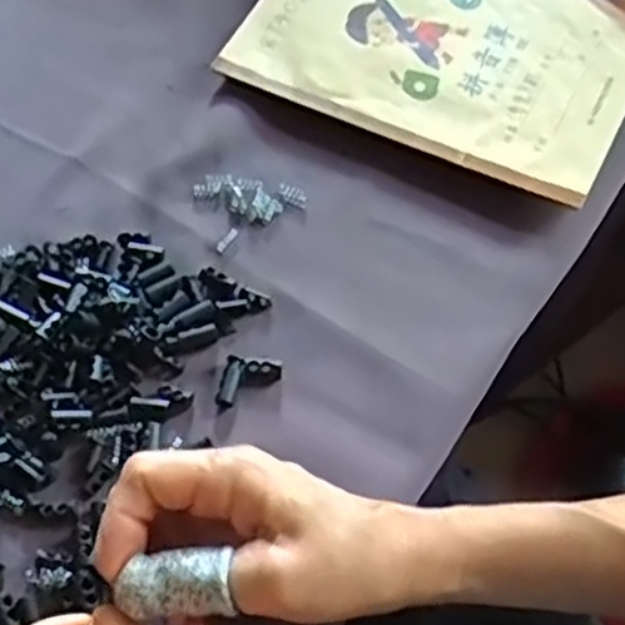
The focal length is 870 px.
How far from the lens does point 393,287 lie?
0.44 meters

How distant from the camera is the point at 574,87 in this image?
1.611 ft

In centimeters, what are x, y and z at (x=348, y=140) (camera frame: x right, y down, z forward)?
(1.8, -8.9, 47.9)

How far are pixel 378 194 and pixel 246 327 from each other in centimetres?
10.6

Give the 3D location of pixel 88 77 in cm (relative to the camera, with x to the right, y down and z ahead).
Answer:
(-12.7, -13.1, 50.0)

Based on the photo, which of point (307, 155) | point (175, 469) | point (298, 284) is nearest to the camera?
point (175, 469)

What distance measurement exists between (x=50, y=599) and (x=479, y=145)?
1.003 ft

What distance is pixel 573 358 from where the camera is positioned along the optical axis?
32.97 inches

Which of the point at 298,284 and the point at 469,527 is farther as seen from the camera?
the point at 298,284

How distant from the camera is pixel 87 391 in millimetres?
391

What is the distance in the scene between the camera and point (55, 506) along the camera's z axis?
1.203ft

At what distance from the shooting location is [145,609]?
11.68 inches

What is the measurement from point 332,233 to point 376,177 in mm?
43

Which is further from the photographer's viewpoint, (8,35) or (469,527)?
(8,35)

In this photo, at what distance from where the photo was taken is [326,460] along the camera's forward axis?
1.278 feet

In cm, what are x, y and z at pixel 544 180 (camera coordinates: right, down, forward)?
(11.6, -6.4, 45.7)

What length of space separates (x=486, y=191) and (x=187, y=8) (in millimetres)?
209

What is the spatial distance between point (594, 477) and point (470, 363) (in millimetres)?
416

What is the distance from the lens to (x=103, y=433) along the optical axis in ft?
1.26

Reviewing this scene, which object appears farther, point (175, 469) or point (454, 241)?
point (454, 241)

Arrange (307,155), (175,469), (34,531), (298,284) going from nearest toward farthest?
(175,469) < (34,531) < (298,284) < (307,155)

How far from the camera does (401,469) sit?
1.267 ft

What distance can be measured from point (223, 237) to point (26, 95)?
0.486 feet
